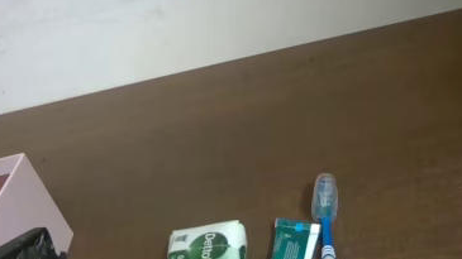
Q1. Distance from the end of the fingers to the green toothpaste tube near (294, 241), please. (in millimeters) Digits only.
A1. 209

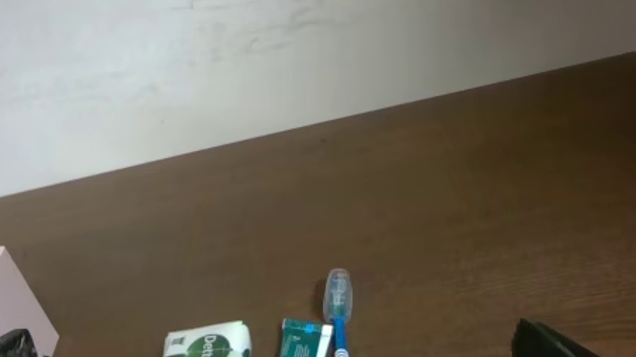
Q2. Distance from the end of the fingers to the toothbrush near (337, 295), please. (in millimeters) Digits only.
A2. 227

